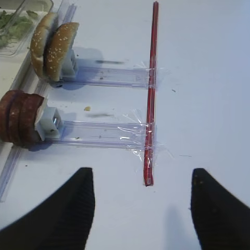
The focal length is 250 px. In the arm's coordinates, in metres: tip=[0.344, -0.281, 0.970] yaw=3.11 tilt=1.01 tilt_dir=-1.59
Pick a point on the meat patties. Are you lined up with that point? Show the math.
Meat patties: at (19, 117)
Going straight down, the gripper lands at: (143, 241)
Error right in the image ≈ -0.137 m
Error up in the image ≈ 0.116 m
Image right, in the arm's axes = (cos(yaw), sin(yaw)) = (cos(3.11), sin(3.11)) = (-1.000, 0.032)
Image up, in the arm's axes = (-sin(yaw), cos(yaw)) = (-0.032, -1.000)
Move = error right · image right + error up · image up = -0.137 · (-1.000, 0.032) + 0.116 · (-0.032, -1.000) = (0.133, -0.120) m
Goal = tip + move = (0.344, -0.281) + (0.133, -0.120) = (0.477, -0.401) m
Length of the move = √(0.133² + (-0.120)²) = 0.179 m
Lined up (within 0.02 m)? 0.179 ≥ 0.02, so no
